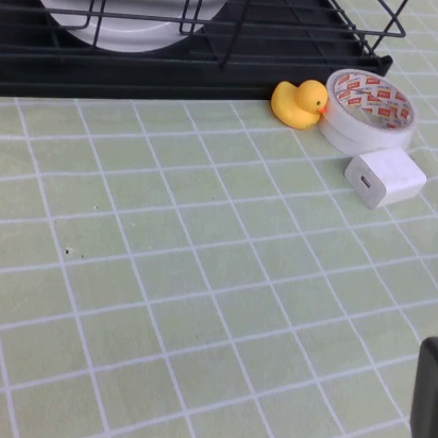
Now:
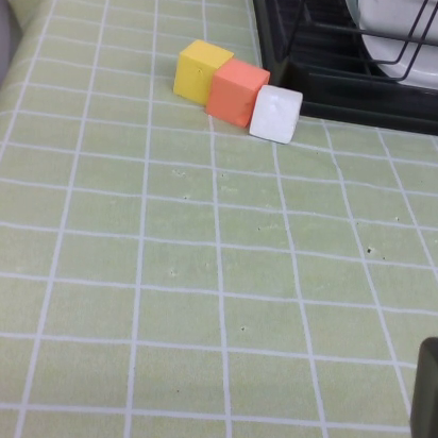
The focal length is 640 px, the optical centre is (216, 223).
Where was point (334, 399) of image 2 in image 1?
[31, 427]
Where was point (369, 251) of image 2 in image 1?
[67, 252]
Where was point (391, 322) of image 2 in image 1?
[89, 326]
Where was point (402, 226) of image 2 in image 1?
[101, 215]
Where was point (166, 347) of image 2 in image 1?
out of view
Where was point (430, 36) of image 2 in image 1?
out of view
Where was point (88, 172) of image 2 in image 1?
out of view
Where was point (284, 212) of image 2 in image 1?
out of view
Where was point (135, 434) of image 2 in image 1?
out of view
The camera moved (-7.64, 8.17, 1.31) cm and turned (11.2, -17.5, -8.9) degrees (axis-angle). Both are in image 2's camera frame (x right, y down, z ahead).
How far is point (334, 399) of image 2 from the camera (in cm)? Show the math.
Match in image 1: (31, 427)
Lens distortion: small
Without the rotation = (31, 427) rotated by (-11.2, 17.5, 8.9) degrees = (185, 544)
Disparity in x = 185 − 334 = -149 px
Pixels from centre = 185 − 216 = -31 px
Depth = (focal length × move right − pixels from centre × move ahead) ÷ disparity = (640 × (-7.64) − (-31) × 1.31) ÷ (-149) = (-4889.6 − (-40.61)) ÷ (-149) = -4848.99 ÷ (-149) = 32.5 cm
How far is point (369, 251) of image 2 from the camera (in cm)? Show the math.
Match in image 1: (67, 252)
Lens distortion: small
Without the rotation = (67, 252) rotated by (-11.2, 17.5, 8.9) degrees = (251, 370)
Disparity in y = 370 − 251 = 119 px
Pixels from centre = 370 − 223 = 147 px
Depth = (focal length × move down − pixels from centre × move ahead) ÷ disparity = (640 × 8.17 − 147 × 1.31) ÷ 119 = (5228.8 − 192.57) ÷ 119 = 5036.23 ÷ 119 = 42.3 cm
